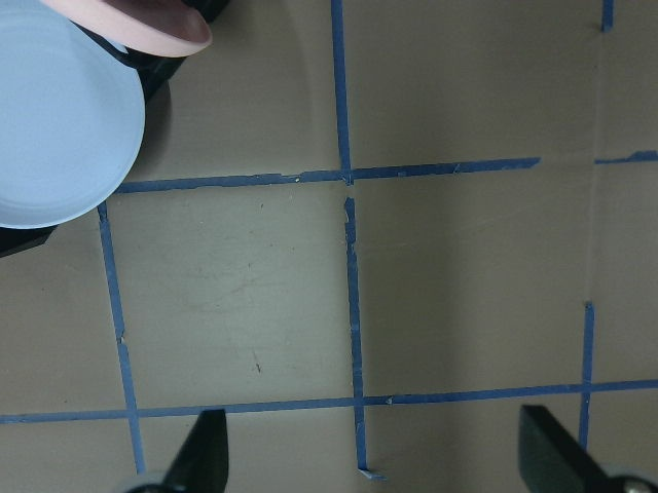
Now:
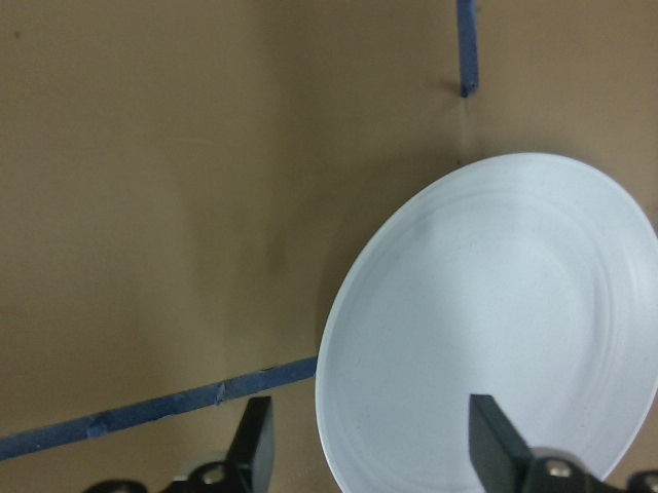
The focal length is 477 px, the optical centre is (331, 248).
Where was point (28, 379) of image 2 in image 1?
[382, 144]
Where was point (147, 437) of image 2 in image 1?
[422, 182]
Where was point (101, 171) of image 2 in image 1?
[426, 56]
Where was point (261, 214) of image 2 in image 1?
[489, 83]
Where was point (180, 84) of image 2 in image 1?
[464, 21]
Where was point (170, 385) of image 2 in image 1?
[436, 159]
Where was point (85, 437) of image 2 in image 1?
[398, 176]
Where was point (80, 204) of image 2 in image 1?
[415, 70]
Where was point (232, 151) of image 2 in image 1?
[481, 52]
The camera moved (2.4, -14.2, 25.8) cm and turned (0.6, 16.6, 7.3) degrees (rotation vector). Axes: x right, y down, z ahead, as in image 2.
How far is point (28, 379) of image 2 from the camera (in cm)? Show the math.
In image 1: (382, 144)
Lens distortion: small
With the camera's turn undone = (382, 144) rotated by (-0.6, -16.6, -7.3) degrees = (229, 151)
Parallax in y = 151 - 379 = -228 px
Pixels from centre = 151 - 248 = -97 px
Depth = (focal length * move down - pixels from centre * move ahead) / parallax = (477 * (-14.2) - (-97) * 25.8) / (-228) = (-6773.4 - (-2502.6)) / (-228) = -4270.8 / (-228) = 18.7 cm
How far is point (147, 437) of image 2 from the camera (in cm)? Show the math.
In image 1: (422, 182)
Lens distortion: small
With the camera's turn undone = (422, 182) rotated by (-0.6, -16.6, -7.3) degrees = (274, 186)
Parallax in y = 186 - 437 = -251 px
Pixels from centre = 186 - 248 = -62 px
Depth = (focal length * move down - pixels from centre * move ahead) / parallax = (477 * (-14.2) - (-62) * 25.8) / (-251) = (-6773.4 - (-1599.6)) / (-251) = -5173.8 / (-251) = 20.6 cm
